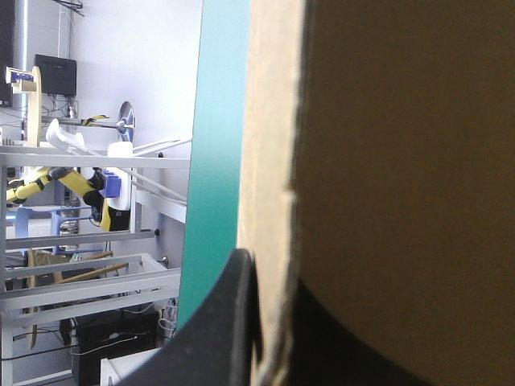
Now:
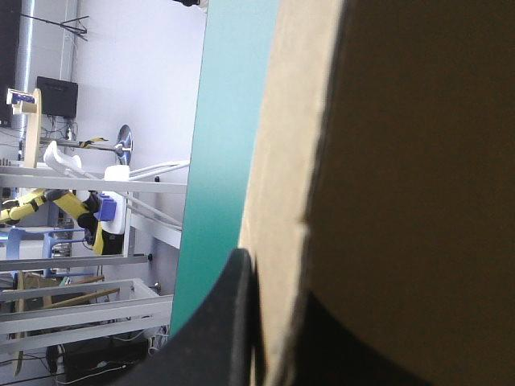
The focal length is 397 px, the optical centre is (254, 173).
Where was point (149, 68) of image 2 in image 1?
[147, 42]
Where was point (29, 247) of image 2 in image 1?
[37, 225]
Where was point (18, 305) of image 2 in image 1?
[30, 281]
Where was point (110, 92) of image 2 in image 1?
[109, 68]
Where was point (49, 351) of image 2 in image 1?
[62, 325]
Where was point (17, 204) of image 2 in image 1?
[23, 183]
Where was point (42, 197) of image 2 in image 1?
[47, 176]
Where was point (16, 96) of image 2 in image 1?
[15, 75]
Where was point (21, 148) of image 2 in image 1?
[23, 128]
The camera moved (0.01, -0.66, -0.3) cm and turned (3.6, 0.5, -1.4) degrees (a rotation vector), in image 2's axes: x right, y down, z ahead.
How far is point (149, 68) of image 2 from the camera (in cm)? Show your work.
In image 1: (147, 42)
Lens distortion: small
With the camera's turn undone = (147, 42) rotated by (-3.6, -0.5, 1.4) degrees = (148, 66)
Shift in y = 66 - 68 = -2 px, too small to triangulate
Depth ≈ 291.6 cm
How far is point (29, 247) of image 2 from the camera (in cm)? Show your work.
In image 1: (37, 225)
Lens distortion: small
With the camera's turn undone = (37, 225) rotated by (-3.6, -0.5, 1.4) degrees = (29, 245)
Shift in y = 245 - 247 = -2 px, too small to triangulate
Depth ≈ 316.4 cm
